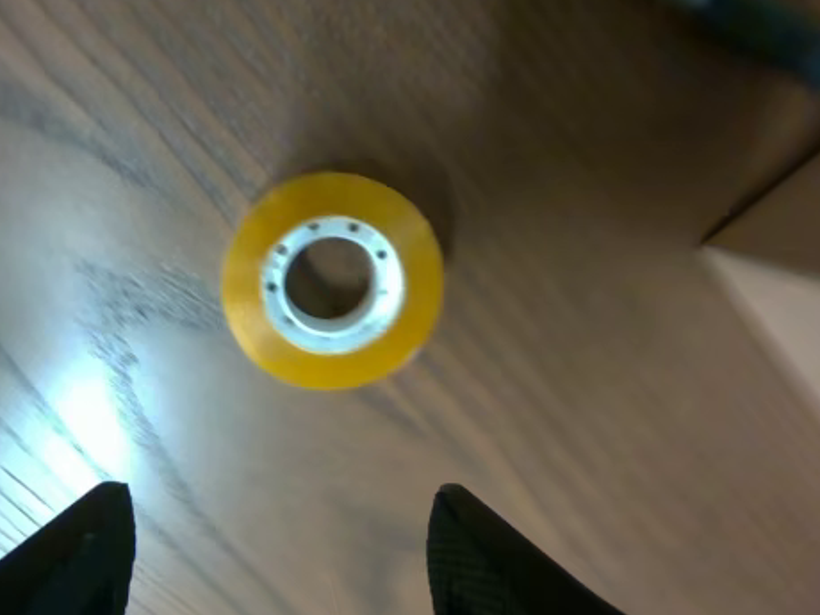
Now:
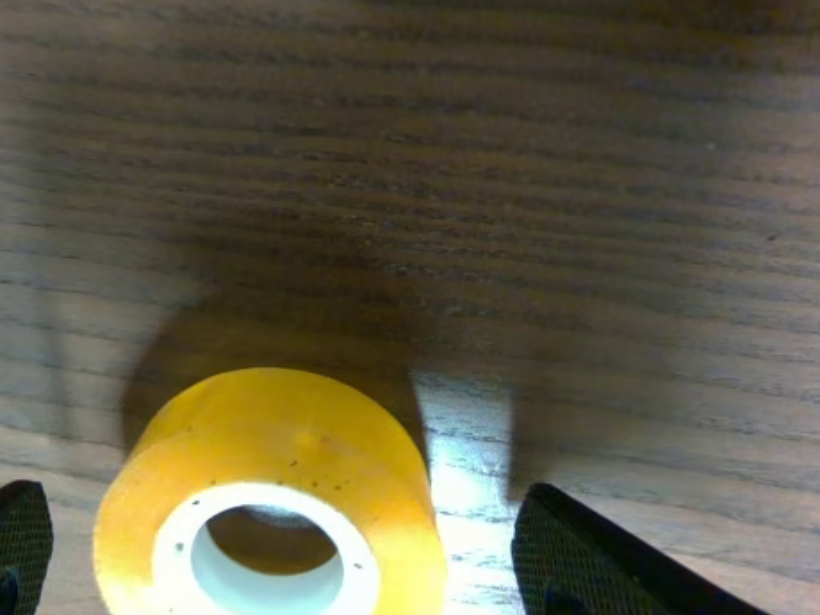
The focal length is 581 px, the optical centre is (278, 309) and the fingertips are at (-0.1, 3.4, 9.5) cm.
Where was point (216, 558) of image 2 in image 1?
[291, 306]
